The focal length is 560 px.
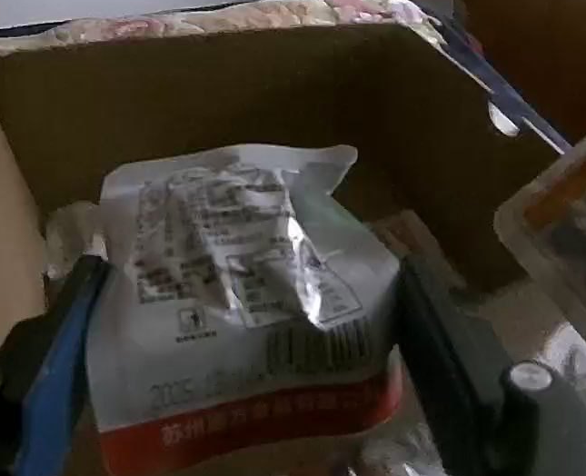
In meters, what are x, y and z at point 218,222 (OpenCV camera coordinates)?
(-0.015, -0.003, 0.114)

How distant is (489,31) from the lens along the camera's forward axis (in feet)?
5.780

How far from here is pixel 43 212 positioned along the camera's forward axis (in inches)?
14.57

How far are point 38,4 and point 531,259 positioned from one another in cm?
195.2

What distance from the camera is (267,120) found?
0.397 m

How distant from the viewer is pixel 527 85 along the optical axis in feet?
5.501

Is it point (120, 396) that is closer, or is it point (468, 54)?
point (120, 396)

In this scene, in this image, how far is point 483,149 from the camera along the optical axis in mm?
346

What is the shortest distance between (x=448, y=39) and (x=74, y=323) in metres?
1.299

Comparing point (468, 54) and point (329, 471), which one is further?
point (468, 54)

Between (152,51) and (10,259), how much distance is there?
156 mm

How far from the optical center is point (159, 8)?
1.876 meters

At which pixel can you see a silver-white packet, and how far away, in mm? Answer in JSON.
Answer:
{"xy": [253, 295], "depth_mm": 103}

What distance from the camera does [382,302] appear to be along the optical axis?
0.112 m

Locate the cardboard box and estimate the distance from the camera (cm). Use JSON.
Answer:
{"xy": [223, 77], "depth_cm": 35.8}

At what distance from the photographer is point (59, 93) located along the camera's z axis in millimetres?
317

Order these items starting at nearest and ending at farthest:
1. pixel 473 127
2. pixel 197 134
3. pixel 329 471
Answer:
pixel 329 471 → pixel 473 127 → pixel 197 134

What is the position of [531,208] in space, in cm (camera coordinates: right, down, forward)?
(8.1, -0.7, 17.9)

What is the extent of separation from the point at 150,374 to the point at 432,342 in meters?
0.049
